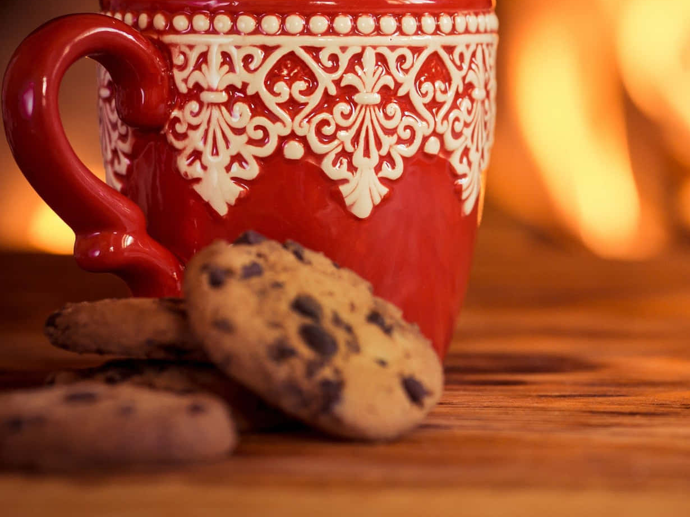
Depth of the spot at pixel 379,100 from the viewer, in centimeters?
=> Estimated at 34.5 cm.
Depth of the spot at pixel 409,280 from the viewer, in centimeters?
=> Estimated at 35.5 cm.
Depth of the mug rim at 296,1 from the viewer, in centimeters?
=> Estimated at 33.8 cm.
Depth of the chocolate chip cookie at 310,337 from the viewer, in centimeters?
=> Estimated at 30.9 cm.
